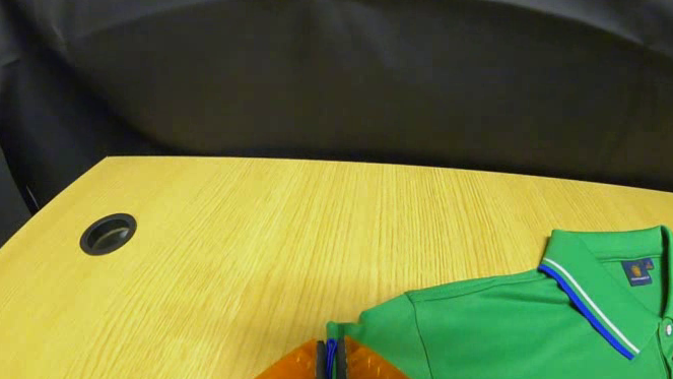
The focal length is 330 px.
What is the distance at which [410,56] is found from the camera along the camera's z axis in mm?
238

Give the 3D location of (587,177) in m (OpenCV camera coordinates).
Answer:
(0.264, -0.020, 0.268)

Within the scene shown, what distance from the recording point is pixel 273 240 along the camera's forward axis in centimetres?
20.6

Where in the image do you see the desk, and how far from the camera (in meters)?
(173,266), 0.178 meters

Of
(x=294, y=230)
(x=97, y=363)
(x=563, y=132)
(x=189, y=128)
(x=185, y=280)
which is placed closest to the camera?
(x=97, y=363)

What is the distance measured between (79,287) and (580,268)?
321 millimetres

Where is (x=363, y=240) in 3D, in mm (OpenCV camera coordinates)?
(18, 37, 208)

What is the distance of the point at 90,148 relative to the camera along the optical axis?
1.094 feet

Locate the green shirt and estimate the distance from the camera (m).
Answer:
(549, 368), 0.116 m

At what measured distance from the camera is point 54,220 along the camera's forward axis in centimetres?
20.6

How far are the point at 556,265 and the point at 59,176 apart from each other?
58.4 centimetres

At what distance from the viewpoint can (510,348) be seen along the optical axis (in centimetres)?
13.2

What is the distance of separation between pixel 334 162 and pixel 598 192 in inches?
10.38

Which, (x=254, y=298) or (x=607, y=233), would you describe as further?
(x=607, y=233)

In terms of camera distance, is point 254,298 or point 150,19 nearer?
point 254,298

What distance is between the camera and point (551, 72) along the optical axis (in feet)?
0.710

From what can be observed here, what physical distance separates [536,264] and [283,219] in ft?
0.590

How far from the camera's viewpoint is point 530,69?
22.1cm

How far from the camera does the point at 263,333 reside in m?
0.146
